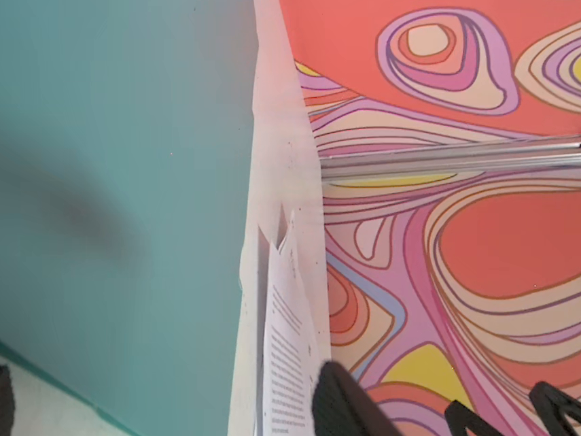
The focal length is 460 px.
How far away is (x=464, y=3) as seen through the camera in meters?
0.648

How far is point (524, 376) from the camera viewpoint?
784 millimetres

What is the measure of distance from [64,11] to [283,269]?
338 millimetres

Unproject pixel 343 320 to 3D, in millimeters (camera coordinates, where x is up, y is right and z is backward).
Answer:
(-150, 72, -846)

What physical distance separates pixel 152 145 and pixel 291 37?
554 mm

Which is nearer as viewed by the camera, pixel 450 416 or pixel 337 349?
pixel 450 416

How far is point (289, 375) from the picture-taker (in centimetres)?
42.1

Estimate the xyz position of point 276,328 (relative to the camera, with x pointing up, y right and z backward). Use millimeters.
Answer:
(-76, -16, -377)

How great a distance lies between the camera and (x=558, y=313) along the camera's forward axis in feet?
2.666

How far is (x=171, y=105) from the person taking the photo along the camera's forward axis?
0.180 metres

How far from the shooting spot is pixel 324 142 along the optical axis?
2.926ft

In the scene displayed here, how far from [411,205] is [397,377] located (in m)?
0.271

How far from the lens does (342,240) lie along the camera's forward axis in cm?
90.5

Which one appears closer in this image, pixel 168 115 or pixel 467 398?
pixel 168 115

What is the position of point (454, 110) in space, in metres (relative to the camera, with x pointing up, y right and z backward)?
(0.172, 0.252, -0.836)

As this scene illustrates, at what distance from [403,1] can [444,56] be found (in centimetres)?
12.4

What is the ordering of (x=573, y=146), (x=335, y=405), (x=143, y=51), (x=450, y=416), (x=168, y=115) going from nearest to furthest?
(x=335, y=405), (x=143, y=51), (x=168, y=115), (x=450, y=416), (x=573, y=146)

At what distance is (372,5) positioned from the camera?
0.633 m

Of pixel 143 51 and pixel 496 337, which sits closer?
pixel 143 51

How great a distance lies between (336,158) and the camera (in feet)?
3.067

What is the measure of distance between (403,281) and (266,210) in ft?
1.698

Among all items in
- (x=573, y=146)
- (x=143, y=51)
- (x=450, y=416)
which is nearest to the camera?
(x=143, y=51)

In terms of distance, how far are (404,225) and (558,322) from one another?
0.740 feet
